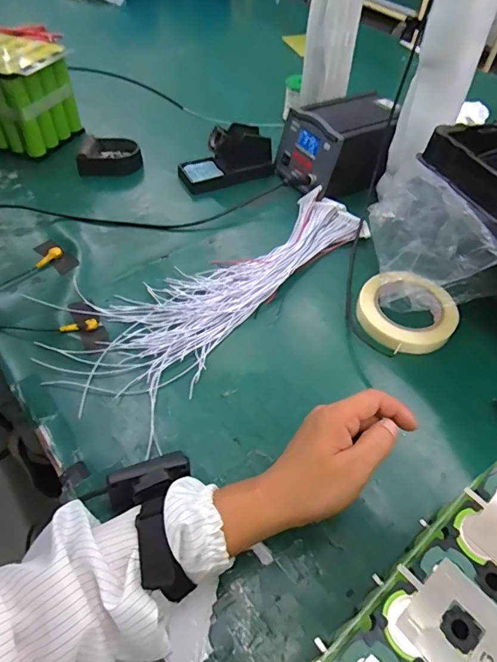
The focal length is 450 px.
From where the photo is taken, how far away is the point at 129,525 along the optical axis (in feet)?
1.122

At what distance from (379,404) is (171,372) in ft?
0.764

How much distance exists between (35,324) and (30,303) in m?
0.036

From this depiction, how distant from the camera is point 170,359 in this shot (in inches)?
19.60

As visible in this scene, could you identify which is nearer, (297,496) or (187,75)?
(297,496)

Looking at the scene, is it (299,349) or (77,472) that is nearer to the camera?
(77,472)

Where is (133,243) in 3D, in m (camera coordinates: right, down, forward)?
(-0.160, -0.122, 0.625)

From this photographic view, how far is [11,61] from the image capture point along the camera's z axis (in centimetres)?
73.4

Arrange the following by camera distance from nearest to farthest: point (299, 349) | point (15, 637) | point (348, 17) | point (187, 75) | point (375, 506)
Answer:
point (15, 637)
point (375, 506)
point (299, 349)
point (348, 17)
point (187, 75)

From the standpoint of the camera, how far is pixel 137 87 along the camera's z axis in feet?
3.309

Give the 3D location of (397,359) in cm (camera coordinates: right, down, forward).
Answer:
(17.5, 3.3, 52.4)

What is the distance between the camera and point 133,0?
1401 mm

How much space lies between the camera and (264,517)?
13.08 inches

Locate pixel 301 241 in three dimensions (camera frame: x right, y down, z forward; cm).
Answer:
(7.3, -12.4, 61.6)

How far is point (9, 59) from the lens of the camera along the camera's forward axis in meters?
0.735

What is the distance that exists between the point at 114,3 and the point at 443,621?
66.94 inches

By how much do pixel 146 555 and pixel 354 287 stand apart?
406 millimetres

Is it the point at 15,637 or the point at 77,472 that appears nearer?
the point at 15,637

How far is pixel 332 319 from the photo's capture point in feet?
1.808

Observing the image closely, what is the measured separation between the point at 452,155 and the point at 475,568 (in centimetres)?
41.5

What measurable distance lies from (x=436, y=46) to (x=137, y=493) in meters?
0.592

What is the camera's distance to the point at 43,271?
592 mm

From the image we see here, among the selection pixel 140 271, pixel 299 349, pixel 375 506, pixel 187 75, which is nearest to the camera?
pixel 375 506
